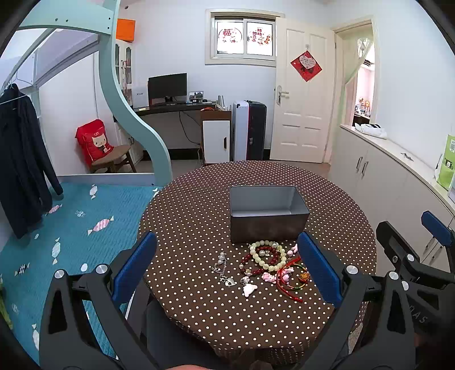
gripper aperture needed for the empty tin box at 267,225?
(A) 11 cm
(B) 24 cm
A
How far does the camera sit from the empty tin box at 267,225?
(A) 30 cm
(B) 19 cm
(C) 12 cm
(D) 47 cm
A
Can you tell how far the dotted table at 199,216 is from the camera?
(A) 38 cm
(B) 182 cm
(C) 399 cm
(D) 83 cm
A
